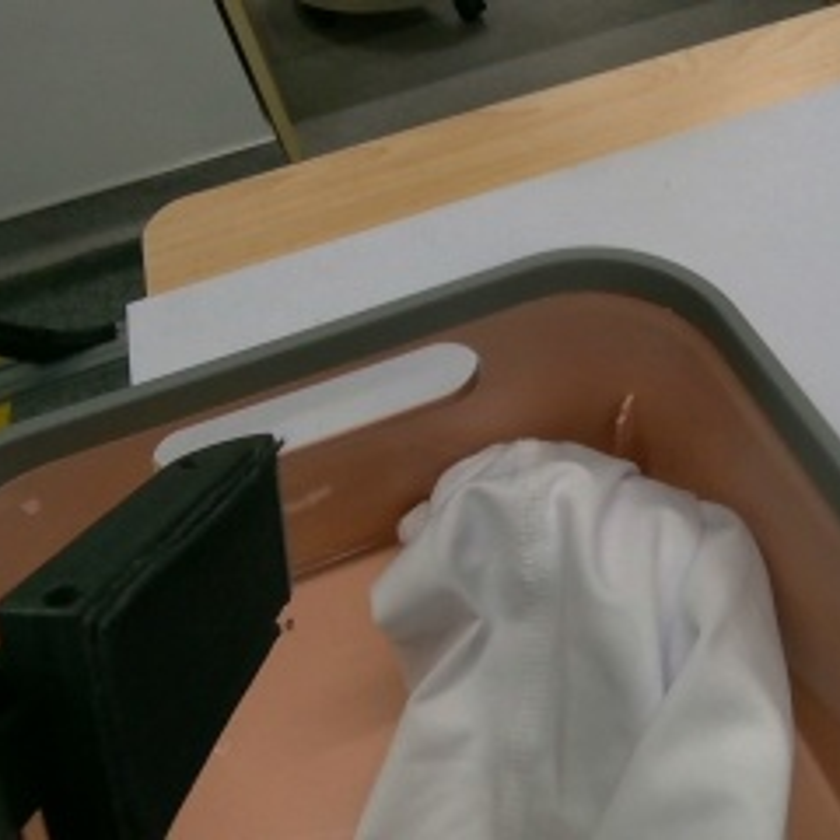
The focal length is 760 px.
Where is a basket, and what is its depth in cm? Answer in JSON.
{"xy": [824, 474], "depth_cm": 15.2}
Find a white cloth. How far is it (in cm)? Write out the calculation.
Location: (589, 645)
Endpoints: (390, 638), (778, 638)
Apparent span = 778 - 390 = 388 px
Real span ≈ 8.7 cm
Distance = focal length * real span / apparent span = 760 * 8.7 / 388 = 17.0 cm
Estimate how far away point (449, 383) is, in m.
0.24
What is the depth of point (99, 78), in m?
1.15
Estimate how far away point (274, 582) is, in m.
0.09
